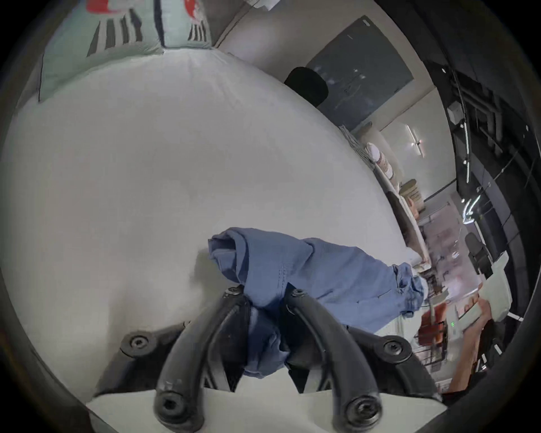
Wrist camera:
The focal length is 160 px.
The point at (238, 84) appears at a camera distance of 0.368 meters.
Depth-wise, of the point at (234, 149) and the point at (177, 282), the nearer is the point at (177, 282).
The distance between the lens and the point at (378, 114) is 2.124 meters.
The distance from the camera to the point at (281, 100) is 0.525 meters.
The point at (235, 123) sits 0.244 meters from the camera.
